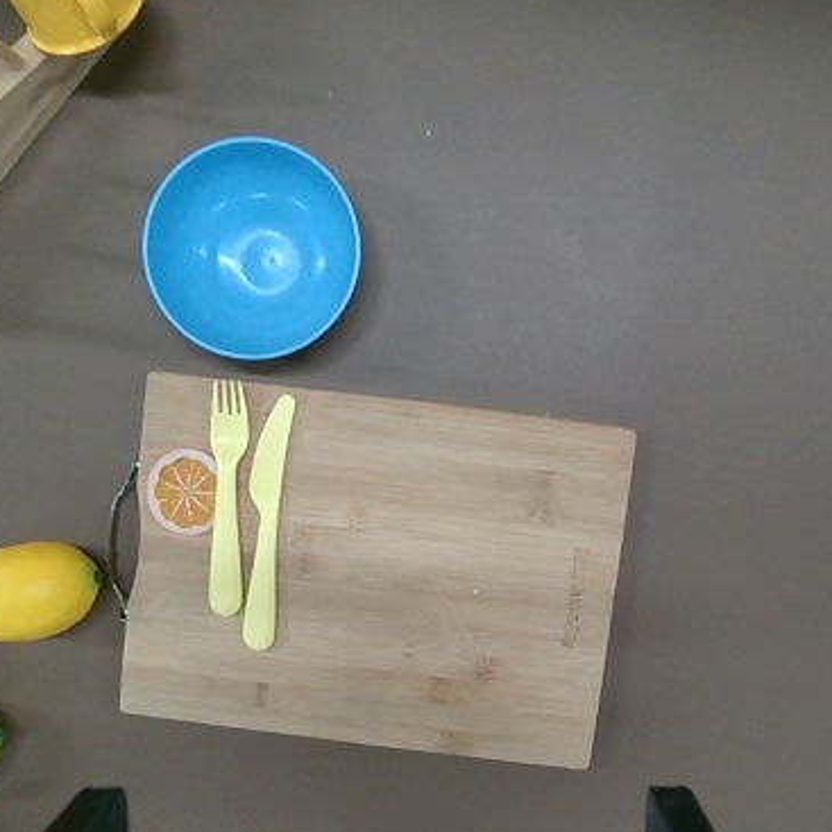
1 inch: is the orange wider than that?
(a) No (b) Yes
Answer:
(b) Yes
How far away from the viewer does the orange sit?
(a) 15.8 inches (b) 23.2 inches (c) 10.7 inches
Answer:
(b) 23.2 inches
